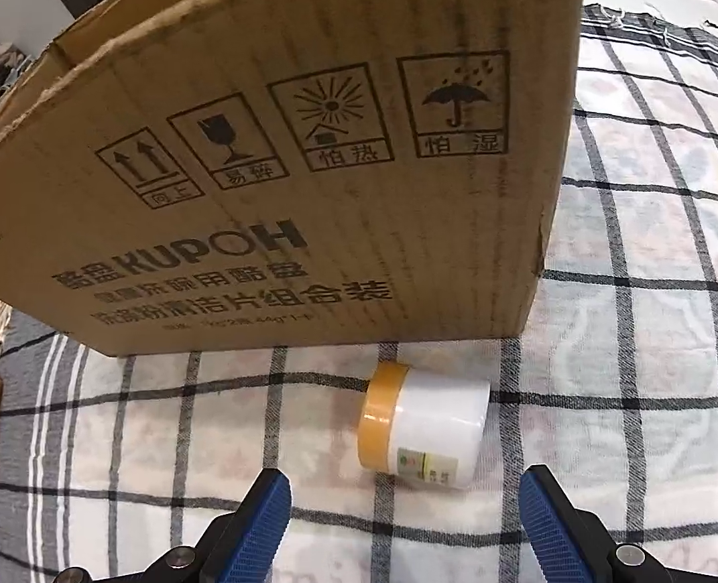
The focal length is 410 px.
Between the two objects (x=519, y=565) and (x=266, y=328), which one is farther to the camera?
(x=266, y=328)

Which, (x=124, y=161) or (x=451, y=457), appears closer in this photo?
(x=124, y=161)

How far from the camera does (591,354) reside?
0.497 ft

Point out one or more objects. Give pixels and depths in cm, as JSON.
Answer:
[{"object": "yellow lid", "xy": [379, 417], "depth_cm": 12.5}, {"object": "open cardboard box", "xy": [288, 186], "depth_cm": 8.7}]

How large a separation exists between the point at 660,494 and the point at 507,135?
0.489 feet

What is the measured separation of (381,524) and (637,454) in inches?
4.30

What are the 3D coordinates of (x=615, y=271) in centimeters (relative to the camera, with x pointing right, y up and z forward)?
(11.7, 1.4, 16.5)

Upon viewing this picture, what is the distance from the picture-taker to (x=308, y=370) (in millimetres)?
183

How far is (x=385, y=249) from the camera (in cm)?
10.7

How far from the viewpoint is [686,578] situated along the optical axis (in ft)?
0.159

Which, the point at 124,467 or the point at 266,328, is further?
the point at 124,467

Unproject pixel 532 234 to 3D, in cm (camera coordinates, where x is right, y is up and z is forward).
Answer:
(4.2, 1.5, 9.5)

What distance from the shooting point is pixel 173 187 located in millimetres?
86

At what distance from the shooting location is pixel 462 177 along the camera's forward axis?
0.080 metres

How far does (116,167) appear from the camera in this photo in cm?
7.8

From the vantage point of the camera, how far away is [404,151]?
0.249ft

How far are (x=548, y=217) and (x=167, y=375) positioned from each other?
0.198 meters

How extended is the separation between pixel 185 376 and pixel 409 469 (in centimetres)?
13.4
